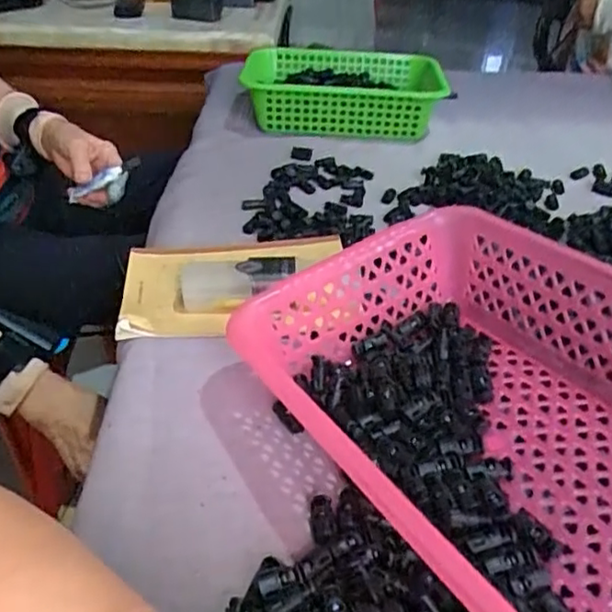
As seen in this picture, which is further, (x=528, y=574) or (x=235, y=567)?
(x=235, y=567)

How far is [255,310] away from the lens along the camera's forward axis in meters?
0.432

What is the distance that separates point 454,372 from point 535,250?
10.1 cm

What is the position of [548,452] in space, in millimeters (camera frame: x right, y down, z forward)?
(147, 89, 380)

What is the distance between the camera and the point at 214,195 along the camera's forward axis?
31.43 inches

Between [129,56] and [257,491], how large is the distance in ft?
5.030

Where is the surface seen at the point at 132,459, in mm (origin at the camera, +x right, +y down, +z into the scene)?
(-113, 100, 408)

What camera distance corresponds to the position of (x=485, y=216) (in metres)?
0.468

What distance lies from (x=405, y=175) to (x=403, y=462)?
0.498 metres

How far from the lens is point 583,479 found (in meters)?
0.360

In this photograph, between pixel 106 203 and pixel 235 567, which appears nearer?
pixel 235 567

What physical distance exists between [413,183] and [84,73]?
1348mm

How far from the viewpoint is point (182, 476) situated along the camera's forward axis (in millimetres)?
398

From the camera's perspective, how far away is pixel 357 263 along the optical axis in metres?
0.464

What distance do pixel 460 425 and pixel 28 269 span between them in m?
0.657

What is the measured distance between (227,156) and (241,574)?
60.9cm

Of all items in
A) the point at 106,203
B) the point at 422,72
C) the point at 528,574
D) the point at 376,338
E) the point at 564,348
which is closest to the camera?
the point at 528,574

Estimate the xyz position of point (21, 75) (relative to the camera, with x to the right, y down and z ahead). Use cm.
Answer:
(-82.8, -67.0, 182.2)

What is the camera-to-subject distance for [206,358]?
493 millimetres

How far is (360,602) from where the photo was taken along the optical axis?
0.313 metres

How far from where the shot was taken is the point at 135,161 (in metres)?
0.761

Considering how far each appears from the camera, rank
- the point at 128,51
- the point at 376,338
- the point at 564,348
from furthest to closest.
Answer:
the point at 128,51
the point at 376,338
the point at 564,348
